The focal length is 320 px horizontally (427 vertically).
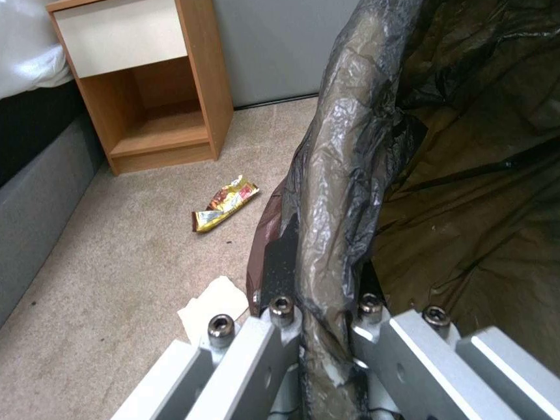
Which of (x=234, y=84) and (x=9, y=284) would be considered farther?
(x=234, y=84)

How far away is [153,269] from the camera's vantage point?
735 millimetres

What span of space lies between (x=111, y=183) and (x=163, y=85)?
0.36 m

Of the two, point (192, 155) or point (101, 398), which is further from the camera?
point (192, 155)

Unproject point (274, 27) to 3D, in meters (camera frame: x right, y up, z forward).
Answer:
(-0.017, 0.445, 1.036)

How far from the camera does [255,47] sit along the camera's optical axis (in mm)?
1074

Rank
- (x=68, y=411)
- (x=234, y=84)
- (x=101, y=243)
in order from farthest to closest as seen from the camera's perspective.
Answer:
(x=234, y=84), (x=101, y=243), (x=68, y=411)

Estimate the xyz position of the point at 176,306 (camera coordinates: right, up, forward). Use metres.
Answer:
(-0.213, -0.149, 0.662)

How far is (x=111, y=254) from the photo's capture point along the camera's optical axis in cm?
78.7

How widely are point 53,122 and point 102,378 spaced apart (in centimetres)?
63.1

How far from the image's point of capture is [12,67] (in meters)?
0.74

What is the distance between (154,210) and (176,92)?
0.47 meters

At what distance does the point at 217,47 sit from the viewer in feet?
3.42

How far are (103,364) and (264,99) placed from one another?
81.7cm

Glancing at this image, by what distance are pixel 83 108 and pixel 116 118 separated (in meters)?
0.10

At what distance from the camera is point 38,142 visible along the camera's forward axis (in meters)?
0.86

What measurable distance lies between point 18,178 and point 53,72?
251 millimetres

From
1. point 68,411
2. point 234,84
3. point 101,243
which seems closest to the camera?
point 68,411

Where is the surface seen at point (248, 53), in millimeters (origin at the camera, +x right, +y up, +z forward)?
(-106, 401, 1086)

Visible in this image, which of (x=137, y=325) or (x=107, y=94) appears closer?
(x=137, y=325)

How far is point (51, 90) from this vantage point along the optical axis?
2.983 ft

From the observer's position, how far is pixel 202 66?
928mm

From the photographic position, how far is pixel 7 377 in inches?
23.79
